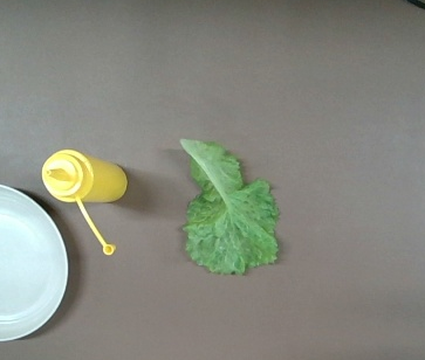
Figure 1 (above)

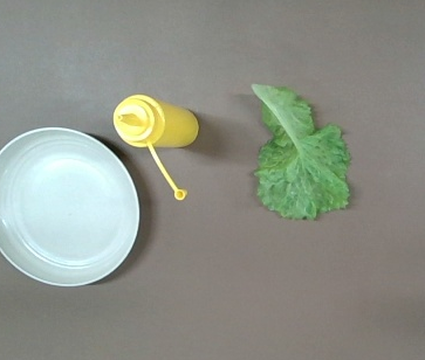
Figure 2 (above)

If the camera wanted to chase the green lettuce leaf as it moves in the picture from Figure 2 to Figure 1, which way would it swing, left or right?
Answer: left
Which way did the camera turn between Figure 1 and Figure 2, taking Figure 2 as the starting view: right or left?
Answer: right
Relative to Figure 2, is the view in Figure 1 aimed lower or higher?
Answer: higher
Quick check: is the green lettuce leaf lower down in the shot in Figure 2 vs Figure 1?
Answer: no
